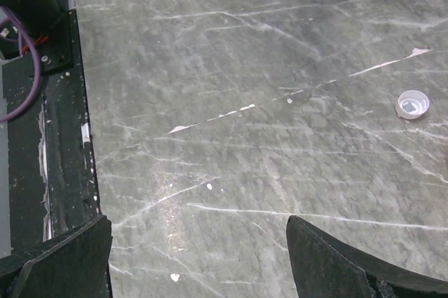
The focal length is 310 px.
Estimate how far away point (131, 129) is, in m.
0.397
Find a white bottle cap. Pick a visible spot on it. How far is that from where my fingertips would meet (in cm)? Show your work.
Where the fingertips would meet: pixel (197, 224), depth ≈ 14.9 cm
White bottle cap: pixel (414, 103), depth ≈ 34.1 cm
Ahead = object depth − fingertip depth = 34.1 − 14.9 = 19.2 cm
Right of the fingertips ≈ 23.6 cm
Down from the fingertips ≈ -11.1 cm
Straight-line distance = √(ahead² + right² + down²) = √(19.2² + 23.6² + (-11.1)²) = 32.4 cm
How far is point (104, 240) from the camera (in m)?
0.141
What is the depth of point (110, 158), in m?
0.389
